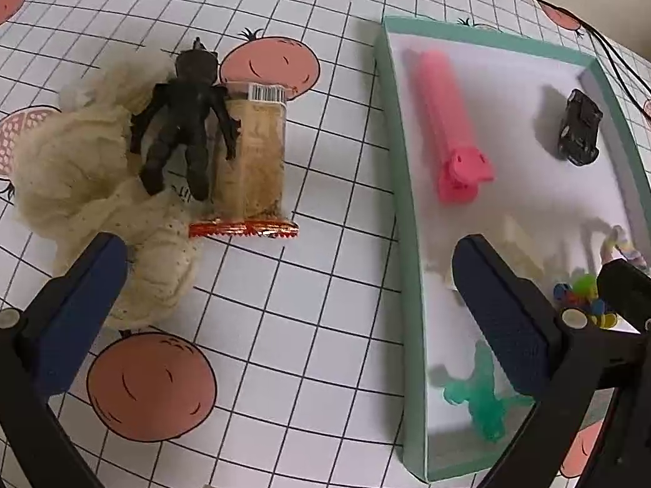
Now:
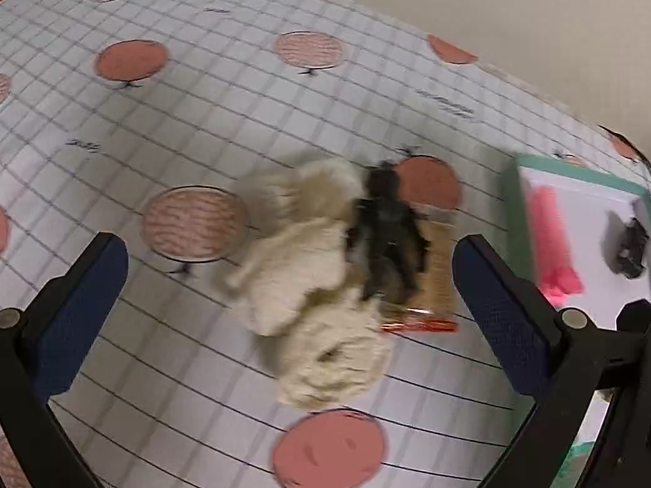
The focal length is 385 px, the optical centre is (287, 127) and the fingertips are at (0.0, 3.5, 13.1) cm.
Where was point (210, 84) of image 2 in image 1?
[55, 12]
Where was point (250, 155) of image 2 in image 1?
[77, 68]
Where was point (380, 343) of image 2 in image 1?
[183, 248]
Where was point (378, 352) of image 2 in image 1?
[182, 259]
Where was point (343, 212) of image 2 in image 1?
[137, 101]
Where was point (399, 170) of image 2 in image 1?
[238, 56]
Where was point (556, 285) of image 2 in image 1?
[455, 171]
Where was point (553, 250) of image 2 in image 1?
[448, 127]
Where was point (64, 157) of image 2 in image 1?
out of view
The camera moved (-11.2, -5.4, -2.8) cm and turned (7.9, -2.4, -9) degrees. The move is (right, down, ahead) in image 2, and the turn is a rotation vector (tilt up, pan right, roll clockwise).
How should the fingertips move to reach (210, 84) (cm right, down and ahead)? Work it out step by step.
In image 1: (55, 12)
Lens distortion: too large to triangulate
Depth ≈ 34.1 cm
Right of the camera ≈ -7.0 cm
Down from the camera ≈ -4.0 cm
Offset = (right, down, depth) - fingertips = (-7.0, -4.0, 34.1) - (0.0, 3.5, 13.1) = (-7.0, -7.5, 21.0) cm
If I closed now, would that point be between the fingertips? no
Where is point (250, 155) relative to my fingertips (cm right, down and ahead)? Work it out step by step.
In image 1: (77, 68)
Lens distortion: too large to triangulate
Depth ≈ 29.8 cm
Right of the camera = (x - centre x) × depth / focal length = (250 - 287) × 29.8 / 385 = -2.9 cm
Down from the camera = (y - centre y) × depth / focal length = (155 - 127) × 29.8 / 385 = 2.2 cm
Offset = (right, down, depth) - fingertips = (-2.9, 2.2, 29.8) - (0.0, 3.5, 13.1) = (-2.9, -1.3, 16.7) cm
If I closed now, would that point be between the fingertips? no
